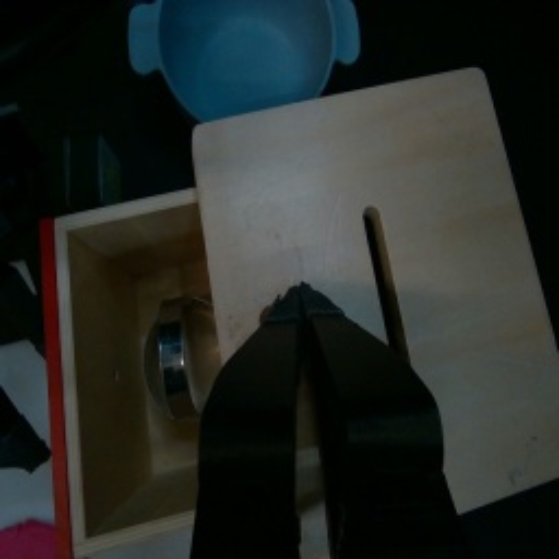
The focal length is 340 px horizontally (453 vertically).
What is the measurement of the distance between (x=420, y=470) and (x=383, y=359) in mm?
24

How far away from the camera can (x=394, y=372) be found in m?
0.084

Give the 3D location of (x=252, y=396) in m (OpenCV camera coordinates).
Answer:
(-0.006, 0.020, 0.079)

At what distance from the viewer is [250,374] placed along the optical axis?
0.088 m

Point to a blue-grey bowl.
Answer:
(236, 55)

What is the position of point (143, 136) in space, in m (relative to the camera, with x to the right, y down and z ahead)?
(-0.108, -0.087, 0.273)

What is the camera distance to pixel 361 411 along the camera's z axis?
0.073 meters

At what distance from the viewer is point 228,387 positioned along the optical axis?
8.2 centimetres

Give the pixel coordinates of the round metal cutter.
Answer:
(175,363)

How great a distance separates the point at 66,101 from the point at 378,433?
304 millimetres

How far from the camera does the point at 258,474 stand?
70mm

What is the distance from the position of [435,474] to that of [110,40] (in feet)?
1.057

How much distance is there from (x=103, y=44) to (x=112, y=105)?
0.041 metres

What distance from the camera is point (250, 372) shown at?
88 millimetres

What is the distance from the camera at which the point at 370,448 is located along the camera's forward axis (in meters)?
0.070

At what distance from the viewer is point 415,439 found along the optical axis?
7.1 cm
